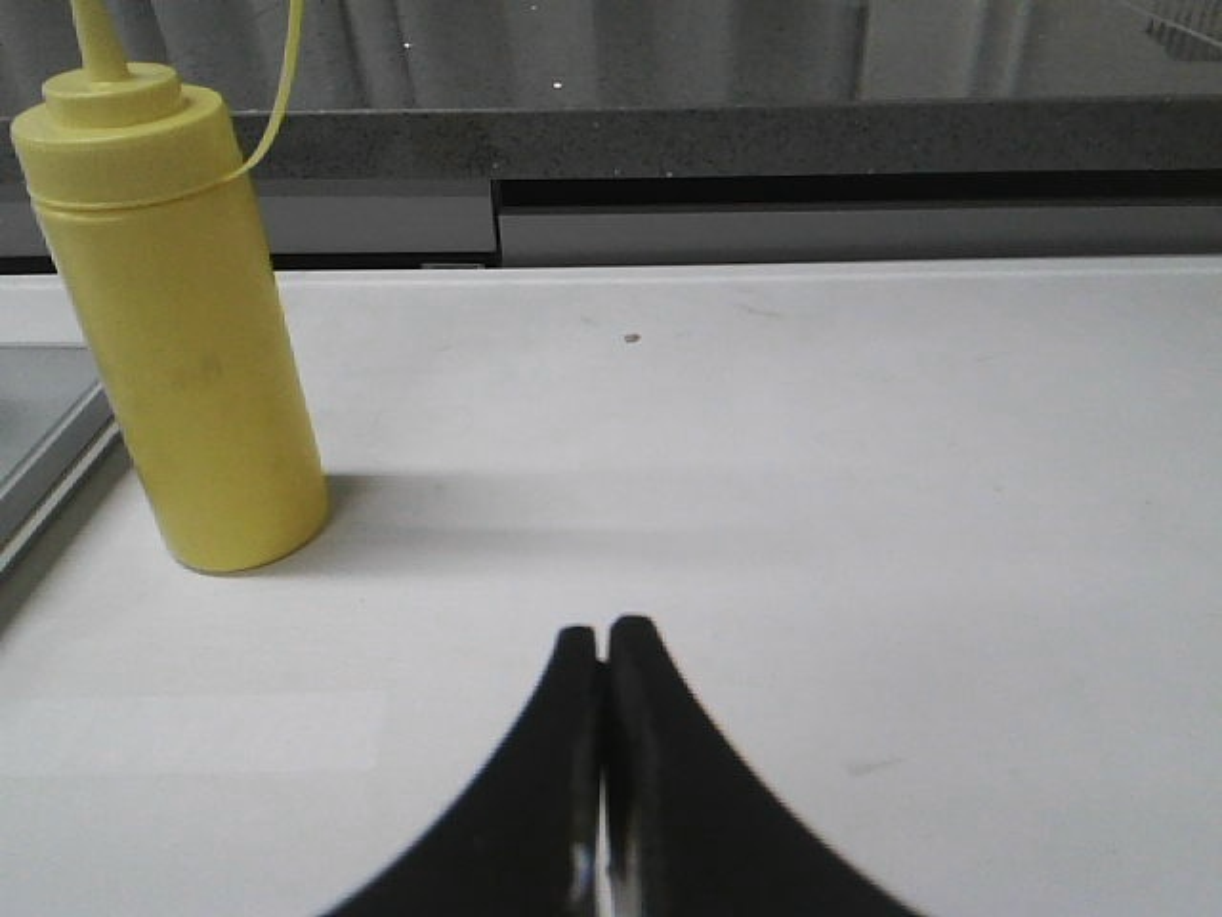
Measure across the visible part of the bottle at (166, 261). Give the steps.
Physical size ≈ 17.4 cm
Opposite edges: (157, 63), (182, 563)
Size in the image = √((182 − 157)² + (563 − 63)²) = 501 px
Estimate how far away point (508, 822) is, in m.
0.072
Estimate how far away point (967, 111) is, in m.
0.506
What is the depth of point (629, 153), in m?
0.526
